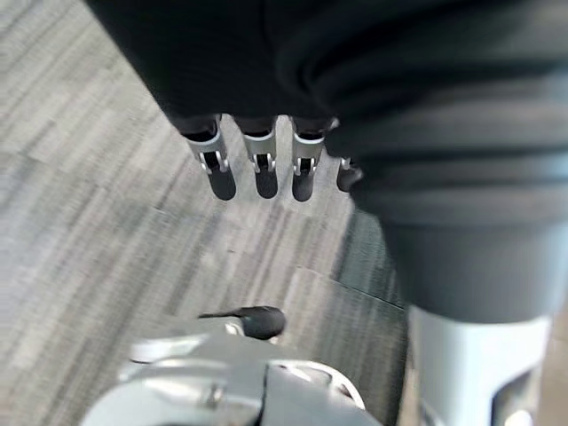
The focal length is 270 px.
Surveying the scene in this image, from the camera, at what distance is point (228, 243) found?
0.581 meters

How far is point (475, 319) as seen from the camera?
2.47 inches

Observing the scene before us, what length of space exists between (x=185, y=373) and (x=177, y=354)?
0.026m

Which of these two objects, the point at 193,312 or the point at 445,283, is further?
the point at 193,312

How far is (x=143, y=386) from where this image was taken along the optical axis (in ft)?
0.398

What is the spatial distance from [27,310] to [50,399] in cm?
16.7

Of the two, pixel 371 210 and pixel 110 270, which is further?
pixel 110 270

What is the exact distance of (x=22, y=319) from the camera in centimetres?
48.7

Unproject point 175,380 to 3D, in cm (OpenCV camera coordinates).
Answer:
(-5.3, 7.3, 12.3)

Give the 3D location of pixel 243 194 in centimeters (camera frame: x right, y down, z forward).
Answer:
(-10.9, -6.2, 61.5)

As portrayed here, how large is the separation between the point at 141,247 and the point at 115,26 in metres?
0.571

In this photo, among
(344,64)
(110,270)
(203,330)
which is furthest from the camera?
(110,270)

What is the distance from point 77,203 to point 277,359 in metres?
0.610

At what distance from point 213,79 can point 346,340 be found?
588mm

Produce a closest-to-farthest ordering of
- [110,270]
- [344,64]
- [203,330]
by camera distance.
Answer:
[344,64] < [203,330] < [110,270]

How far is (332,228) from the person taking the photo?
24.58 inches

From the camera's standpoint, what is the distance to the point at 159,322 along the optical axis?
52.6cm

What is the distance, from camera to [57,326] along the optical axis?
498 millimetres

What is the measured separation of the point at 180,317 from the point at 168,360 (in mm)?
439

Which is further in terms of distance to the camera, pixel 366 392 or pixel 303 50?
pixel 366 392

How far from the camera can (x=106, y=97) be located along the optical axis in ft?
2.070

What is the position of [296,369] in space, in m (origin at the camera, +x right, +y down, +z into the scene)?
(0.003, 0.078, 0.142)

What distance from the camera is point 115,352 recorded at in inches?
19.84
